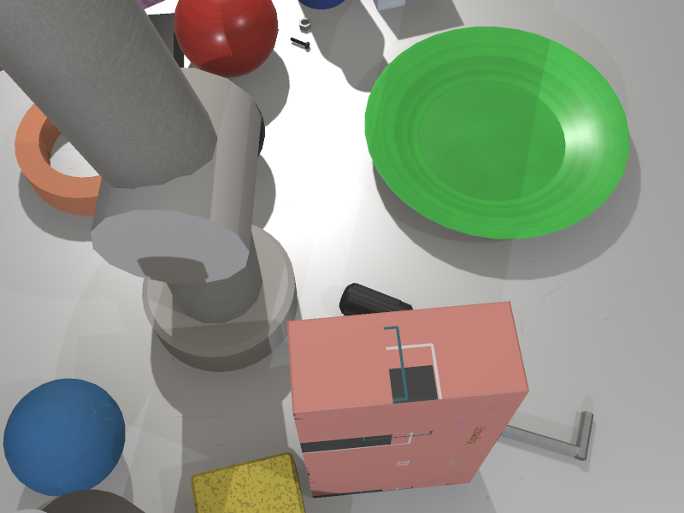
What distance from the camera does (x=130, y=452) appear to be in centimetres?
47.7

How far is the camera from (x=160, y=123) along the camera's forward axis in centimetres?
31.8

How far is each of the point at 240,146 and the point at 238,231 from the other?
45mm

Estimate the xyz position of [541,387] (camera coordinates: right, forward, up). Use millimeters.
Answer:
(128, 493, -84)

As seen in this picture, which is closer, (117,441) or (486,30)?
(117,441)

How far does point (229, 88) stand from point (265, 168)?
0.644 feet

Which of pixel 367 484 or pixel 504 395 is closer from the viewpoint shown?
pixel 504 395

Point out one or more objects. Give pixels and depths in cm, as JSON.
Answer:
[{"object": "ball", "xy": [64, 437], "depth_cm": 41.7}, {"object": "hex key", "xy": [555, 443], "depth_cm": 47.0}, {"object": "box", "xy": [403, 395], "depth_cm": 30.7}, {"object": "plate", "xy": [497, 132], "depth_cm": 58.2}]

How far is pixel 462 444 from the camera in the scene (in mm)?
377

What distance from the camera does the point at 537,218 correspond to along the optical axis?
0.534m

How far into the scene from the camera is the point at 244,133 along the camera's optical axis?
1.242ft

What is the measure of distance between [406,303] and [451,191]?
10.2 centimetres

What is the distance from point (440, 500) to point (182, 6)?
15.28 inches

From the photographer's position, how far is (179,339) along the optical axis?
47.4 centimetres

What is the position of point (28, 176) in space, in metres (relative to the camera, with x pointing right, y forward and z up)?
(-0.221, 0.545, 0.056)

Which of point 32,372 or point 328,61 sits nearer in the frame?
point 32,372

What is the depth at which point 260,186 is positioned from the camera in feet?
1.860

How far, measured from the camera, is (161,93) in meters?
0.312
